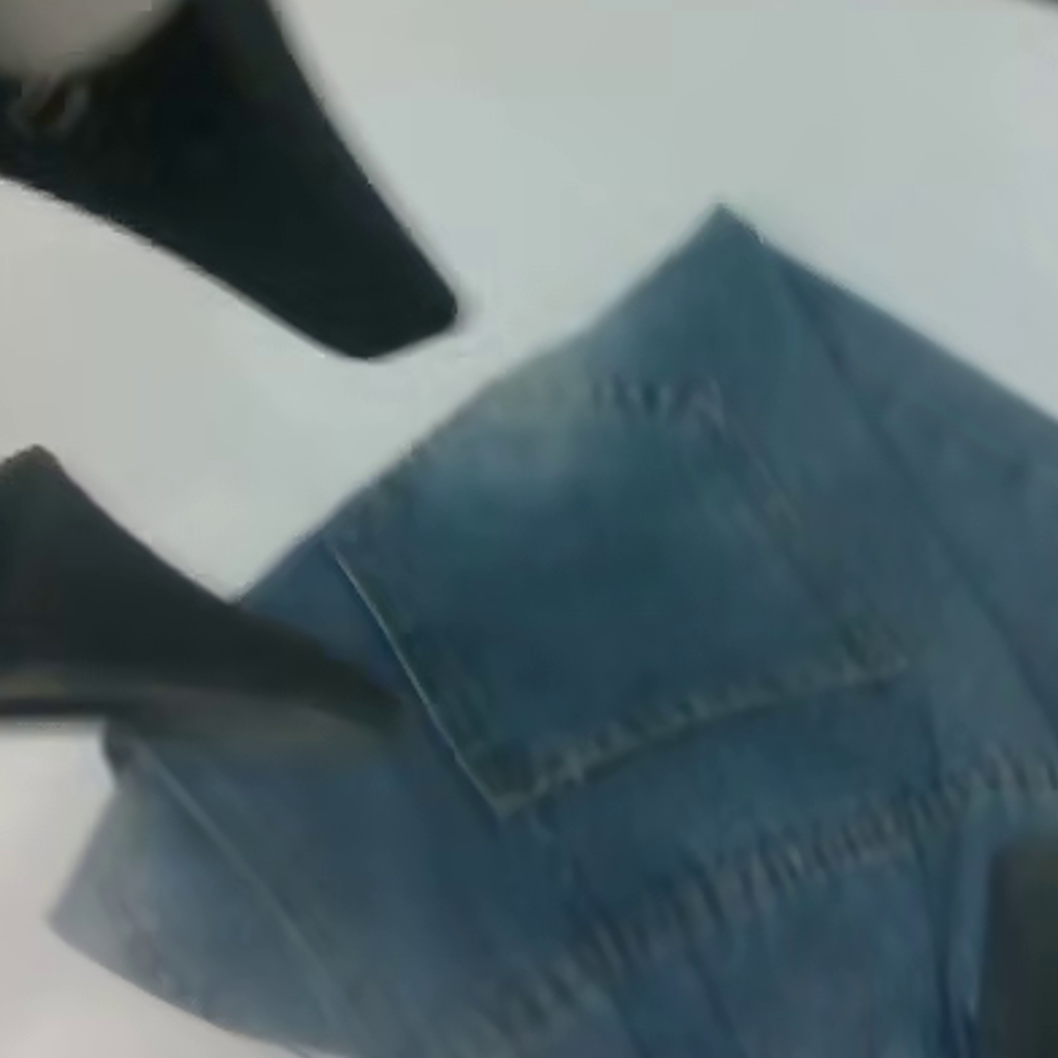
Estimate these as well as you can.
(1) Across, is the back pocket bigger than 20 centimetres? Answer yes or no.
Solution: No.
